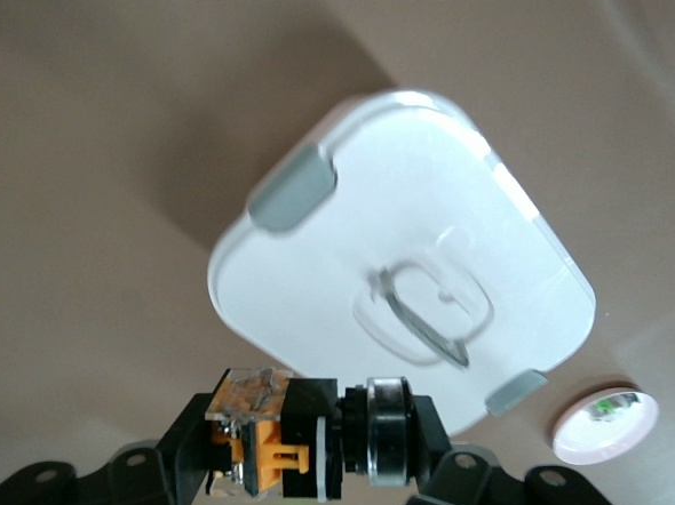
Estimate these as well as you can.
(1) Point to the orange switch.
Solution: (296, 437)
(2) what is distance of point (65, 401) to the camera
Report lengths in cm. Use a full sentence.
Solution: Point (65, 401) is at a depth of 55.4 cm.
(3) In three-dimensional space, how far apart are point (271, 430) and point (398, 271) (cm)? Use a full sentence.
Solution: The distance separating point (271, 430) and point (398, 271) is roughly 23.4 cm.
